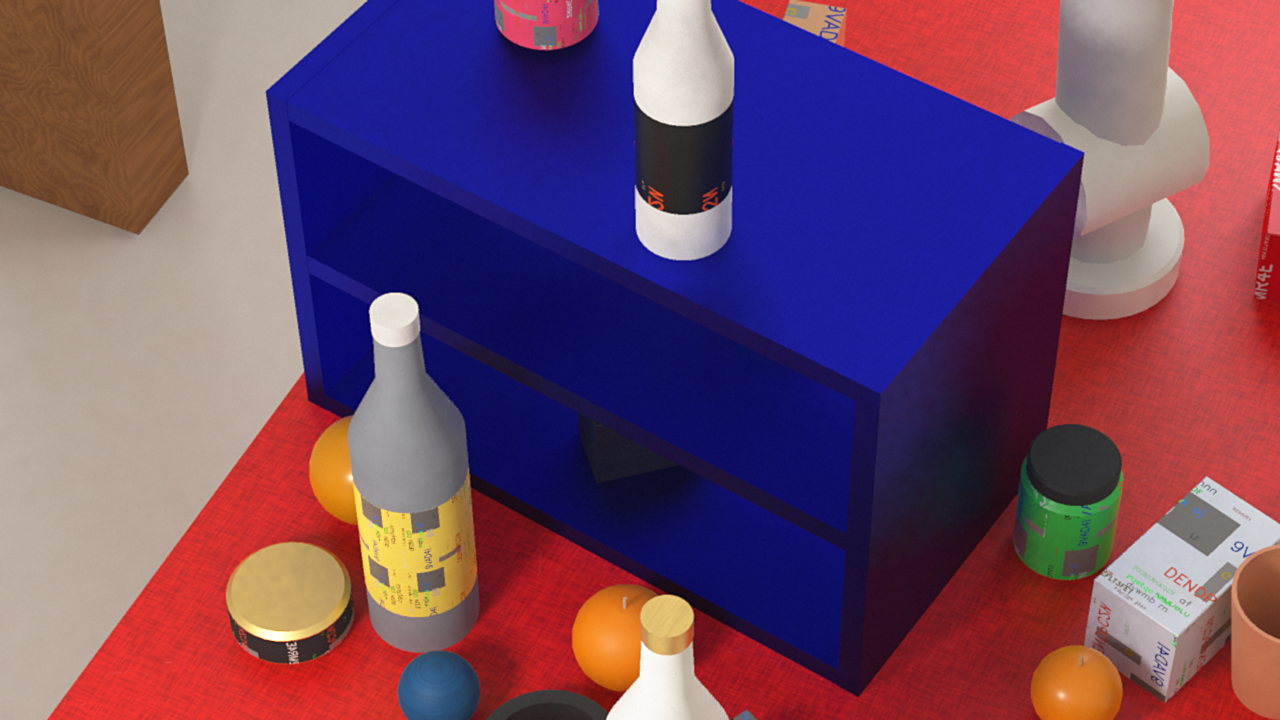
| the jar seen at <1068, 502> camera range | 2.04 m. |
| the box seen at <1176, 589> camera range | 2.01 m. |
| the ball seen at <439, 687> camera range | 1.99 m. |
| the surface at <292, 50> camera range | 3.46 m. |
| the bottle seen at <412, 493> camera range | 1.94 m. |
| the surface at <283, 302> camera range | 3.19 m. |
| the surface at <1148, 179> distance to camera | 2.19 m. |
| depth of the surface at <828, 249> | 1.89 m. |
